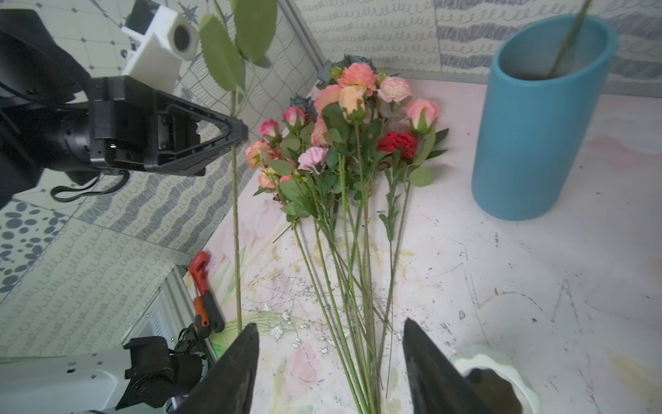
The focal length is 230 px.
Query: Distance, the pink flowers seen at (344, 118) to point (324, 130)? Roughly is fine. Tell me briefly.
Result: About 0.06 meters, straight-line.
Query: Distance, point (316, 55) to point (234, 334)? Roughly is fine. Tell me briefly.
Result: About 0.74 meters, straight-line.
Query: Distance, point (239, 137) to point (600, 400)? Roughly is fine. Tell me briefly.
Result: About 0.42 meters, straight-line.
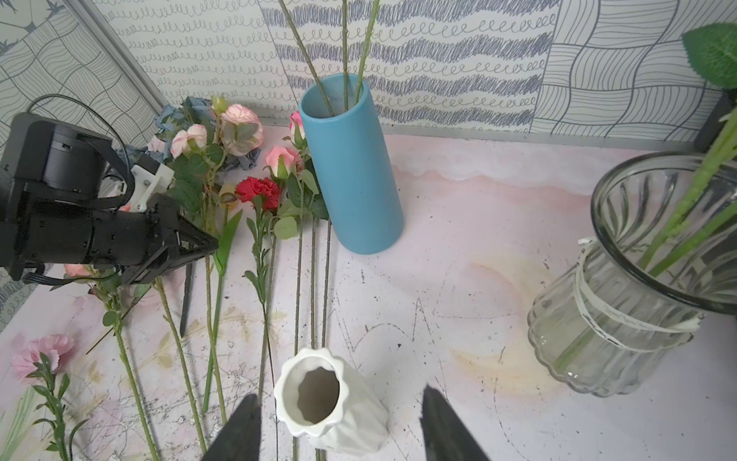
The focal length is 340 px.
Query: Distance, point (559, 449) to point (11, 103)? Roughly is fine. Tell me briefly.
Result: About 0.91 meters, straight-line.
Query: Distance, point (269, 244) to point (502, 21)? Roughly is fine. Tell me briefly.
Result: About 0.42 meters, straight-line.
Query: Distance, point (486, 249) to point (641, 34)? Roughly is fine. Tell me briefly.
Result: About 0.29 meters, straight-line.
